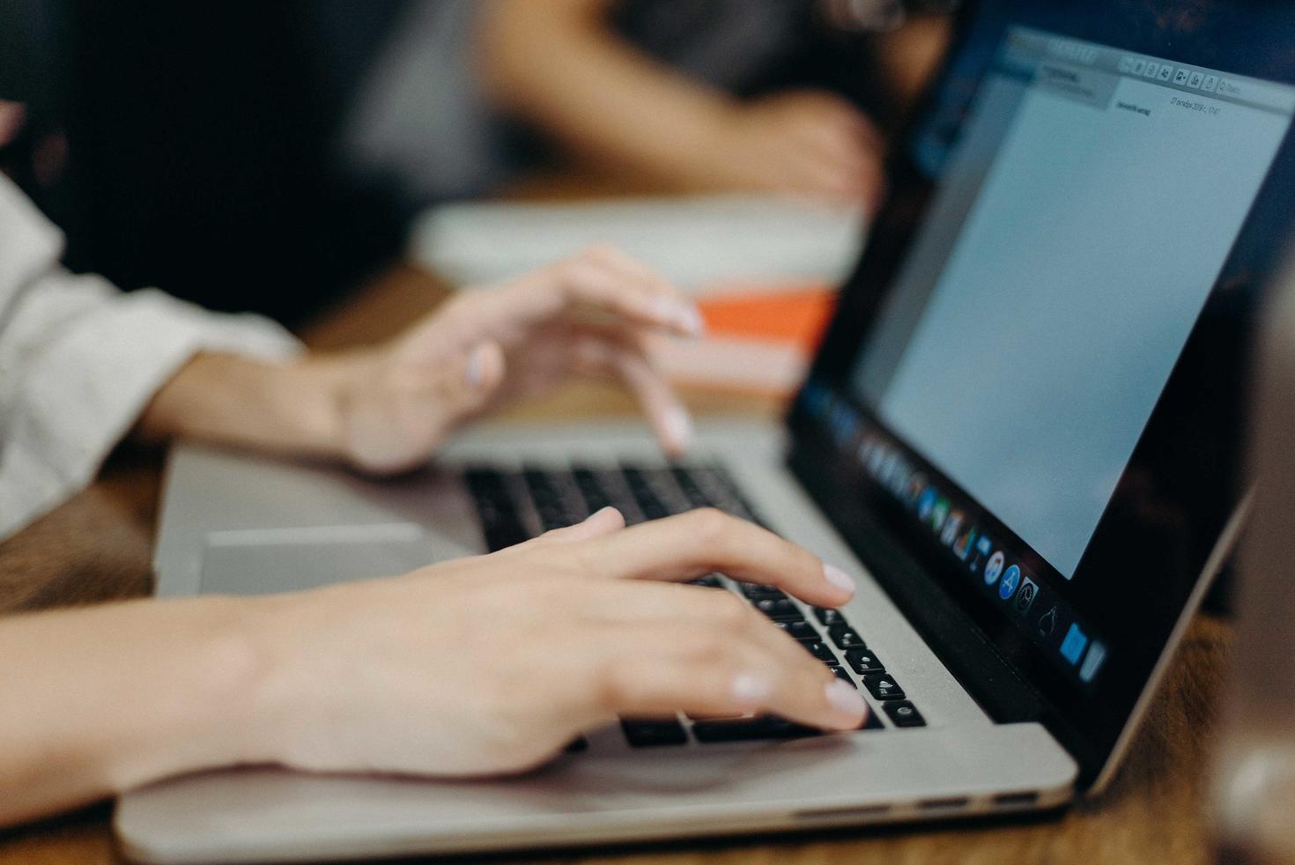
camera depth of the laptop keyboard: 62.8 cm
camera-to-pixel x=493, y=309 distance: 64.7 cm
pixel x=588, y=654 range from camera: 43.9 cm
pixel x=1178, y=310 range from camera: 47.6 cm
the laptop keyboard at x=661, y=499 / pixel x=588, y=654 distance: 19.3 cm
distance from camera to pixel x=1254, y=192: 46.6 cm
